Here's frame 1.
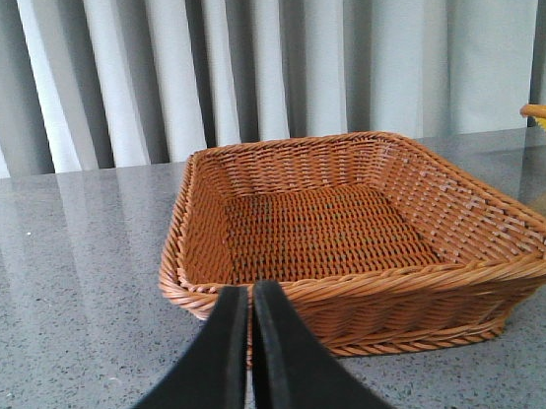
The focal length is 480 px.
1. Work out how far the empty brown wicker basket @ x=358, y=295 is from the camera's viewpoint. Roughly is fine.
253 mm
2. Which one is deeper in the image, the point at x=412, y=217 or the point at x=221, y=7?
The point at x=221, y=7
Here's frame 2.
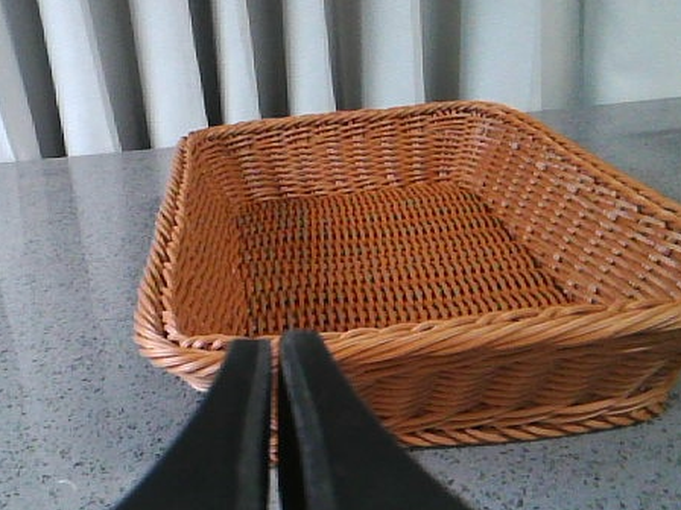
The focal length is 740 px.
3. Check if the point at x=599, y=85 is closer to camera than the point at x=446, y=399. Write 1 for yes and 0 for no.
0
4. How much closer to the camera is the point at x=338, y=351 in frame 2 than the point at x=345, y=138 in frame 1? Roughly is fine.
300 mm
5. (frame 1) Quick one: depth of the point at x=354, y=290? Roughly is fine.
252 mm
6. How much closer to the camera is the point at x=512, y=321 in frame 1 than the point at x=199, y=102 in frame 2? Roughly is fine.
426 mm
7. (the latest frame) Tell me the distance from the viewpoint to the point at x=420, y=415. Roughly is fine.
296 mm
